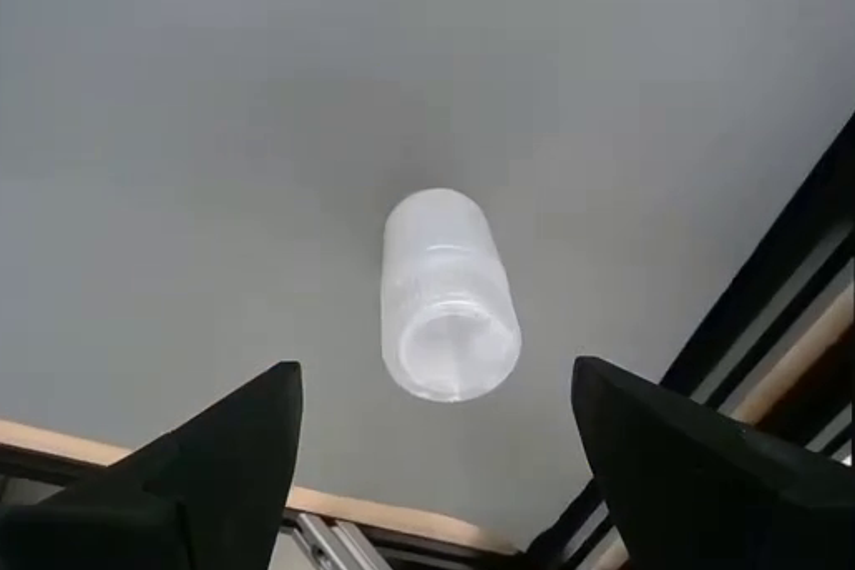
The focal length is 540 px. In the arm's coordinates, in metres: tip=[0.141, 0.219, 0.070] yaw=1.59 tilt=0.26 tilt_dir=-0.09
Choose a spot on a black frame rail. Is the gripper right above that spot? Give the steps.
Black frame rail: pixel (799, 285)
Spot straight below the gripper: (445, 322)
Offset right in the picture ≈ 0.114 m
Offset up in the picture ≈ -0.016 m (as if seen from straight overhead; perspective puts the point's pixel above the landing spot)
Picture right, in the arm's axes = (cos(yaw), sin(yaw)) = (cos(1.59), sin(1.59)) = (-0.019, 1.000)
Picture up, in the arm's axes = (-sin(yaw), cos(yaw)) = (-1.000, -0.019)
Move = offset right · picture right + offset up · picture up = 0.114 · (-0.019, 1.000) + (-0.016) · (-1.000, -0.019) = (0.014, 0.114) m
New position = tip + move = (0.141, 0.219) + (0.014, 0.114) = (0.155, 0.333) m
Distance to move = √(0.014² + 0.114²) = 0.115 m
Lined up (within 0.02 m)? 0.115 ≥ 0.02, so no
